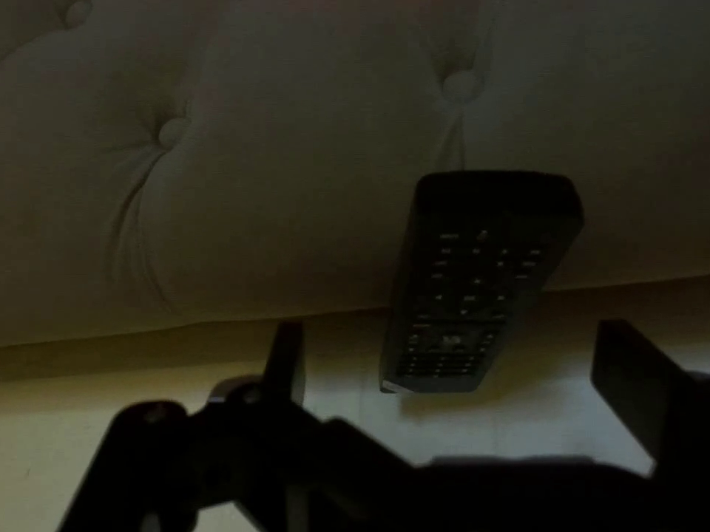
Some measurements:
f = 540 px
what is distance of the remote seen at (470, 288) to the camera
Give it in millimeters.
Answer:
It's roughly 203mm from the lens.
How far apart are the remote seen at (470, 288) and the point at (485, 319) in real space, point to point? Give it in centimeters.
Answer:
roughly 2.6cm
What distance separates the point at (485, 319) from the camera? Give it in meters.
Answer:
It's about 0.223m away.
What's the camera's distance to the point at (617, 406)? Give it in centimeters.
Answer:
It's about 14.7cm away.
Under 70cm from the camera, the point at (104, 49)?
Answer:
yep
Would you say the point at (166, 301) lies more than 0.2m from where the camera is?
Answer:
yep
